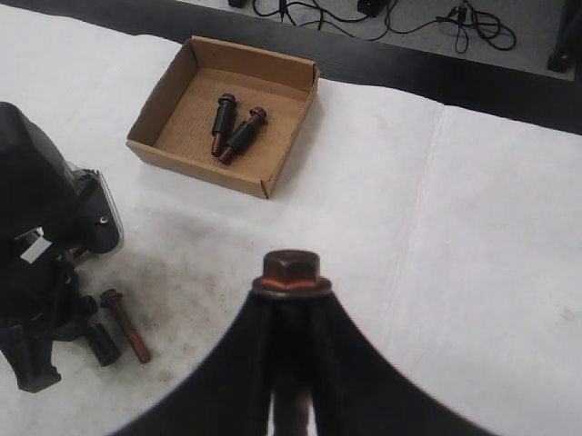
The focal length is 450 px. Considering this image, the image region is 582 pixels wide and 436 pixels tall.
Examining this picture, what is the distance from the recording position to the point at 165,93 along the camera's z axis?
49.6 cm

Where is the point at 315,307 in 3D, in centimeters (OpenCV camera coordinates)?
(0.5, 2.6, 10.4)

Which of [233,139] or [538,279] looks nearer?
[538,279]

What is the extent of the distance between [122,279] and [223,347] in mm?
379

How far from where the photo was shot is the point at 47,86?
21.61 inches

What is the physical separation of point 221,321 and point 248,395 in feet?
1.145

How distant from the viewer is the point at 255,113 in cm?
48.6

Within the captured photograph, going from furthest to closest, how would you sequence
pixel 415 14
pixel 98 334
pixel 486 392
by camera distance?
1. pixel 415 14
2. pixel 98 334
3. pixel 486 392

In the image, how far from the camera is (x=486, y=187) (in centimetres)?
44.0

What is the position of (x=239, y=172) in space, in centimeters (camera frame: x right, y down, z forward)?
(-5.5, -2.7, 47.1)

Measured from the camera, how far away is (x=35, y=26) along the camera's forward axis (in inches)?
23.58

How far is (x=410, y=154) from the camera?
46.3 centimetres

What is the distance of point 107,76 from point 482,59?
48.90 inches

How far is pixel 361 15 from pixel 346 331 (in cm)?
162.1

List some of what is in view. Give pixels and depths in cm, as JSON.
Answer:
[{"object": "cardboard box", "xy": [200, 169], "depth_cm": 44.2}]

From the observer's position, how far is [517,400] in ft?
1.168

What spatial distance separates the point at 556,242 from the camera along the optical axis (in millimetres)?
409

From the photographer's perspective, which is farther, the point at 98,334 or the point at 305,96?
the point at 305,96
